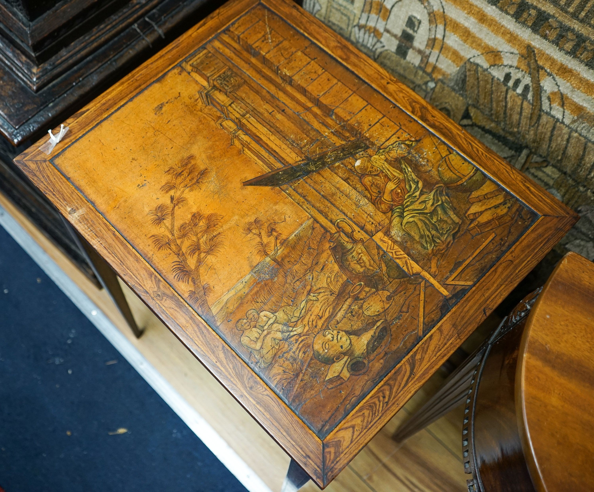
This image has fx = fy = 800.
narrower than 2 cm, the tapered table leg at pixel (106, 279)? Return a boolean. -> false
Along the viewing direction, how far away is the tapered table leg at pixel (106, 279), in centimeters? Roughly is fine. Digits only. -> 161
